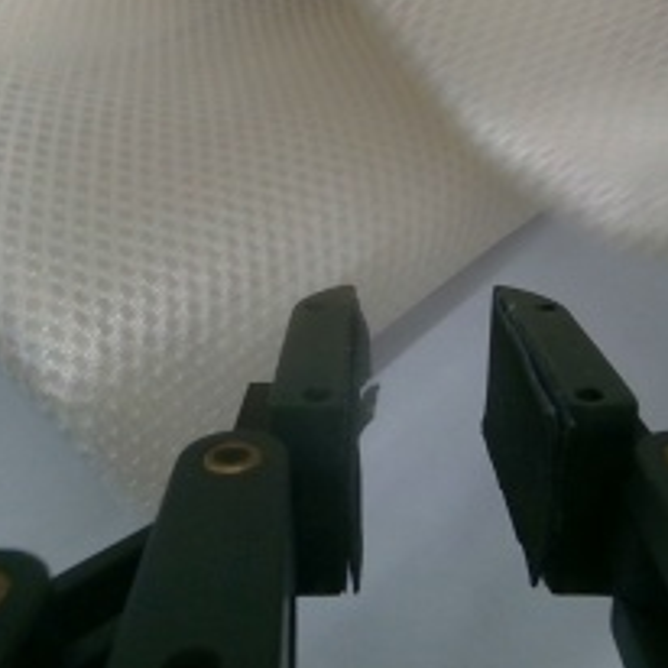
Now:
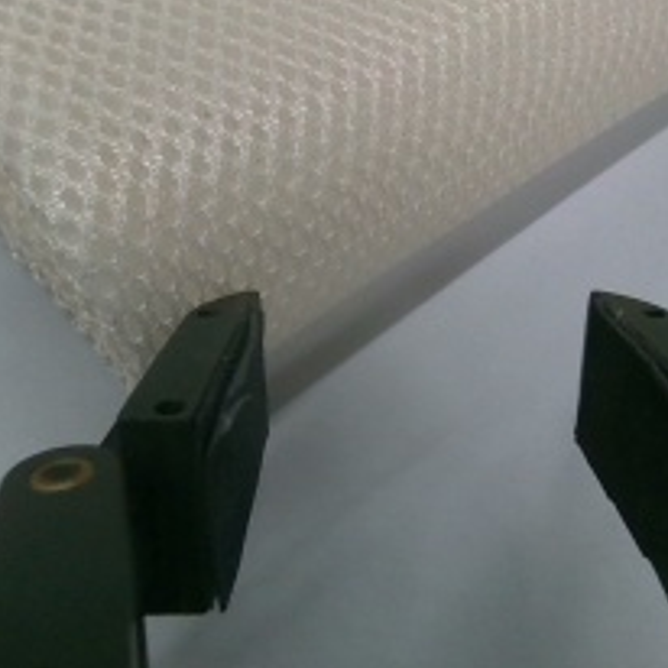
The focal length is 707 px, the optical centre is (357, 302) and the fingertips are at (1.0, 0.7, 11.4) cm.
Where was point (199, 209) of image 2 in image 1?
[152, 351]
